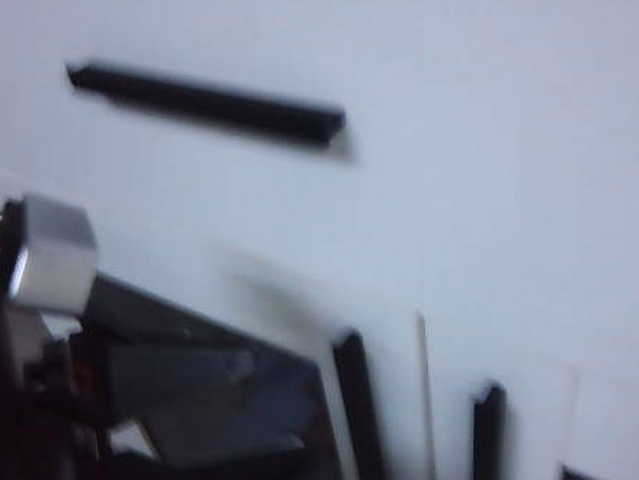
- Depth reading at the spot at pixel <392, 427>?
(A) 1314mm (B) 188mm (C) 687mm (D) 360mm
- D
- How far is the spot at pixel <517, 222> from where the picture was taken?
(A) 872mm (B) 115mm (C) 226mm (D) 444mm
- C
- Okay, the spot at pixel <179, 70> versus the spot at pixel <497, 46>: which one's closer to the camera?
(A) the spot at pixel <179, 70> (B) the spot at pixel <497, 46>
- B
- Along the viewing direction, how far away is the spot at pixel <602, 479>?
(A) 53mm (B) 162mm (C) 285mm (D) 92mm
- C
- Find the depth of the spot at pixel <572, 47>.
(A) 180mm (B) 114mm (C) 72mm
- A
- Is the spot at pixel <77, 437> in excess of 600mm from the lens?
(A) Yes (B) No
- B
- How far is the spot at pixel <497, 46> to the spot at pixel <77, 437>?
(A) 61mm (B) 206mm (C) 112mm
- B
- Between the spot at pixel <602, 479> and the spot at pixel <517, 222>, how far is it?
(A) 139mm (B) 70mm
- A
